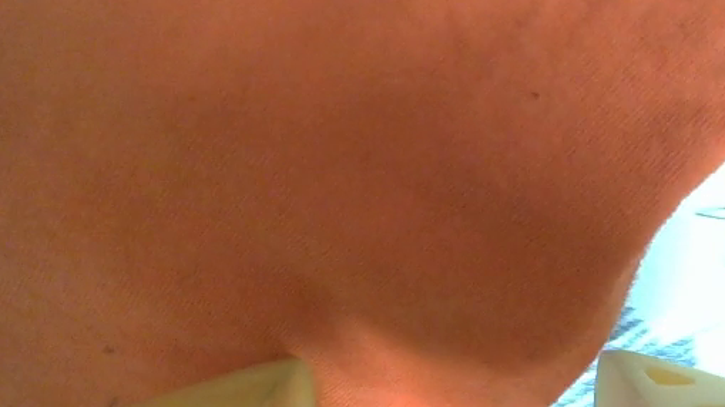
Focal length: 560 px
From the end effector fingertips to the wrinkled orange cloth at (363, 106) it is 49 millimetres.
